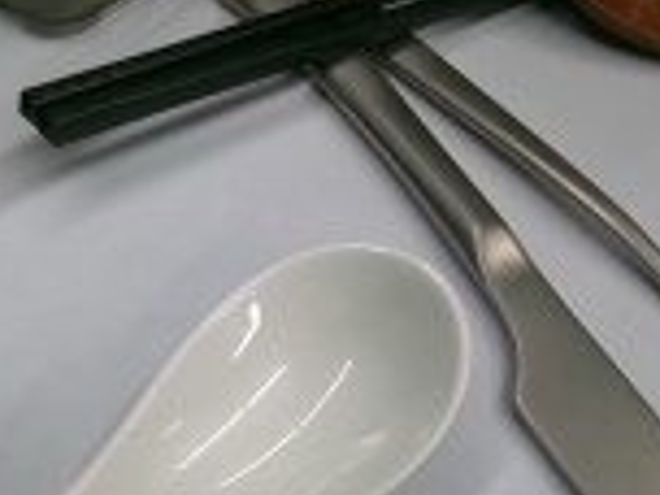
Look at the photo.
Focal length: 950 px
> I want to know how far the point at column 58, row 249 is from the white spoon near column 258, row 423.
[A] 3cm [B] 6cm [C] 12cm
B
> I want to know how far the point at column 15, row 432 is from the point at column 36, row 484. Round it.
1cm
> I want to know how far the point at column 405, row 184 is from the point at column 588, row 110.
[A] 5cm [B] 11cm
A
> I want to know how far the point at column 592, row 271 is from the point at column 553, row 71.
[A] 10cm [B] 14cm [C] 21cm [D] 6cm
D
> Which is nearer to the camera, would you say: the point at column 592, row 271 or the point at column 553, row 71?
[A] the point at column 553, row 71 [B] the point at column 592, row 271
B
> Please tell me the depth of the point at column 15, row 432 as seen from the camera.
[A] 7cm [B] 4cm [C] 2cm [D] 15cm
D
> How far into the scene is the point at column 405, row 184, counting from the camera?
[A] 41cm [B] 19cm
B
